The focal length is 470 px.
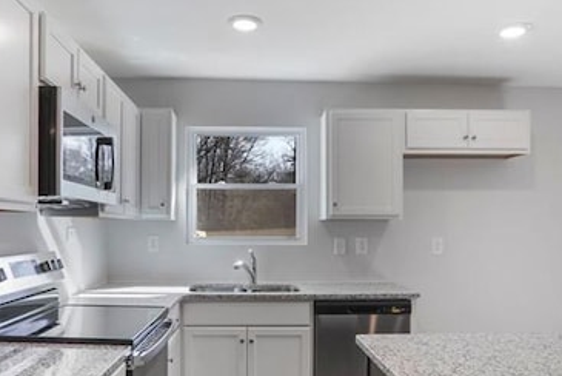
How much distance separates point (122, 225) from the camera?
3.46 meters

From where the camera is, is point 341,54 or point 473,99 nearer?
point 341,54

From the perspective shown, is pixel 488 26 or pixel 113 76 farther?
pixel 113 76

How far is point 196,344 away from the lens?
2.84m

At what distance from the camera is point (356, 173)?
3301 millimetres

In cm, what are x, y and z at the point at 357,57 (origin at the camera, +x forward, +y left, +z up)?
(313, -49, 83)

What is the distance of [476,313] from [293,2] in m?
2.71

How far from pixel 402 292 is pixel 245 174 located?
1.45 metres

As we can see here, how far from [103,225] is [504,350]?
108 inches

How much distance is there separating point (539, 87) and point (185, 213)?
114 inches

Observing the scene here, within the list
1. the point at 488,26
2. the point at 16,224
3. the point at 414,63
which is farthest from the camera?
the point at 414,63

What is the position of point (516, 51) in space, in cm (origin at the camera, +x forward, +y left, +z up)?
(305, -144, 83)

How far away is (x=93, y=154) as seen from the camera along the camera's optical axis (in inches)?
81.0

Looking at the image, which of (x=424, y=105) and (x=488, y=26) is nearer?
(x=488, y=26)

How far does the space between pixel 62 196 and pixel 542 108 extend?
3599mm

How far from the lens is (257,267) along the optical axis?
353 cm

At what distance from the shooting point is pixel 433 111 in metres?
3.39

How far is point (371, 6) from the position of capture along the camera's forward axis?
2402mm

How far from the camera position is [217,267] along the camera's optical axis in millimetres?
3506

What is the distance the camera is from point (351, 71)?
342 cm

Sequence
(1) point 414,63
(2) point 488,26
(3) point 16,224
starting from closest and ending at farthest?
(3) point 16,224 → (2) point 488,26 → (1) point 414,63

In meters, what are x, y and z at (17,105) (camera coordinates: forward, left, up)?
(1.52, 0.86, 0.27)

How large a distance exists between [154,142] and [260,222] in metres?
1.00
